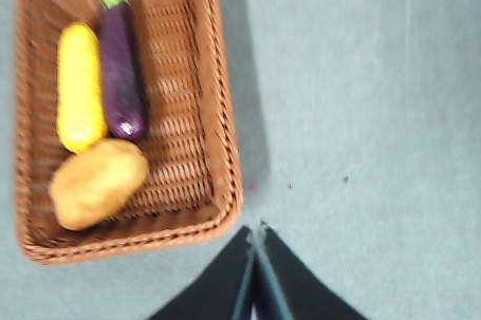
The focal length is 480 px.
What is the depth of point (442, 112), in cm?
44.6
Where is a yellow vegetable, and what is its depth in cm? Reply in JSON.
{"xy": [81, 127], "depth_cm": 42.1}
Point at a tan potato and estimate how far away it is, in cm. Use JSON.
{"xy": [96, 180], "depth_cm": 39.4}
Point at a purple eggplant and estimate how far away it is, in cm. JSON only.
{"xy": [124, 100], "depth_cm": 43.1}
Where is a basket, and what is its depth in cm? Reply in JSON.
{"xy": [187, 201], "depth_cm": 44.5}
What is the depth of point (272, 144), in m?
0.456
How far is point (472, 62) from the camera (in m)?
0.453
